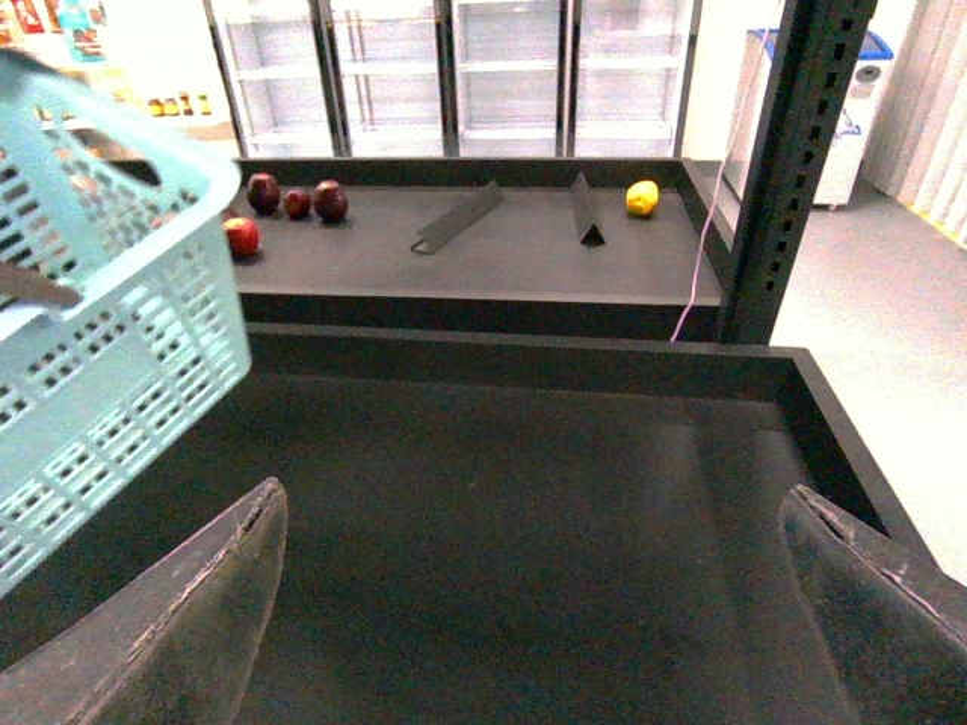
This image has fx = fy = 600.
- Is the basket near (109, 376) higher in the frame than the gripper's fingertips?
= yes
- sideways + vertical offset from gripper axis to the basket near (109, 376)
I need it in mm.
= 234 to the left and 114 down
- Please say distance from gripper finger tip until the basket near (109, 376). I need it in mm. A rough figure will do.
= 350
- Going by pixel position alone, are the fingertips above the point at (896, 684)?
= yes
